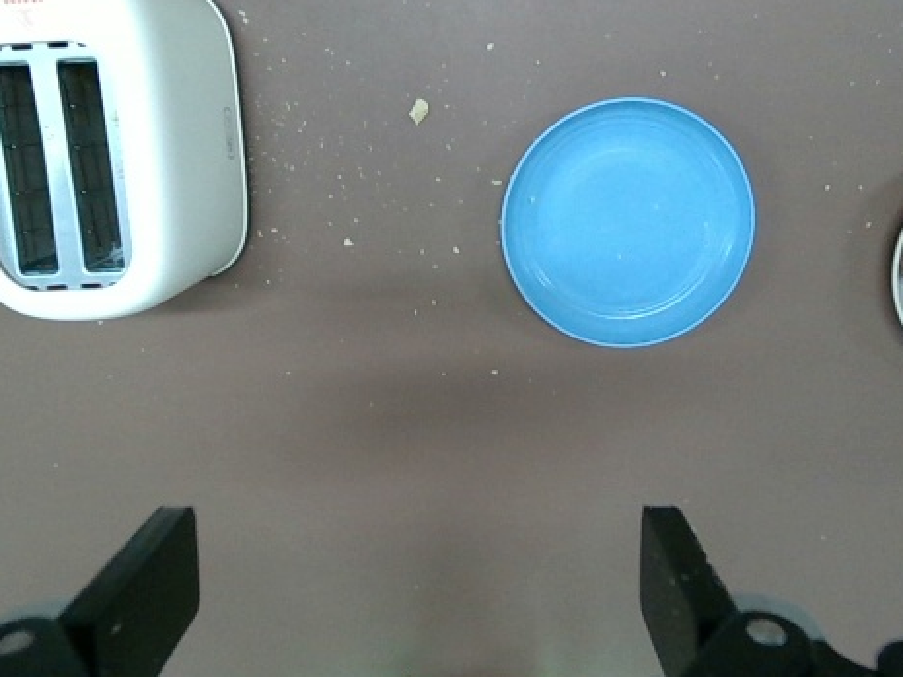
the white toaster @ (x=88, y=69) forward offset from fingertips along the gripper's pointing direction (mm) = 314
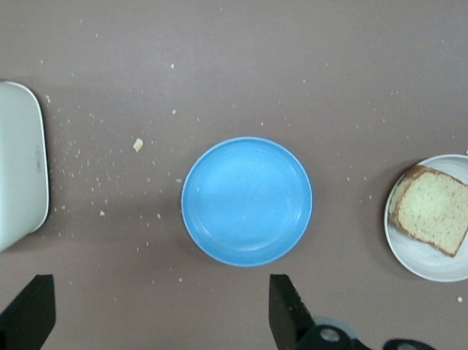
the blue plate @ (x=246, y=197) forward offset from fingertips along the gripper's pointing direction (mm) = 398
